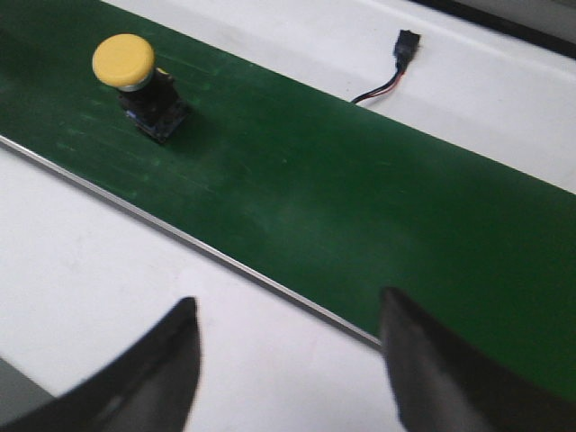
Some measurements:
Q: What left/right and up/down correction puts the yellow button dead ahead of the jaws? I need it in cm. Number only. Count left and down as positive.
A: (9.4, -6.0)
Q: how far is the yellow button in front of gripper along the direction its pointing
I need it in cm. Number only.
A: 16.9
